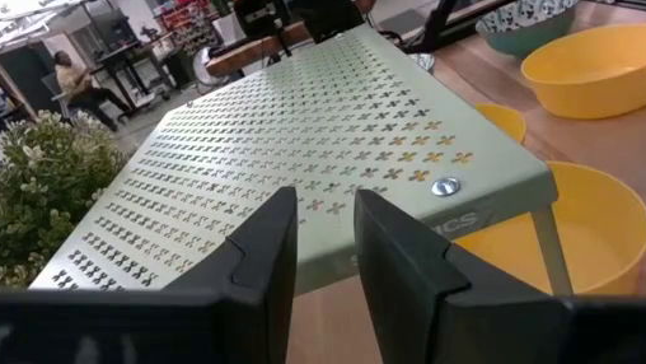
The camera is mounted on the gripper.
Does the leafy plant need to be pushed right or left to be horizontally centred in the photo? right
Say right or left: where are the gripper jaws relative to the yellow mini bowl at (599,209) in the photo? left
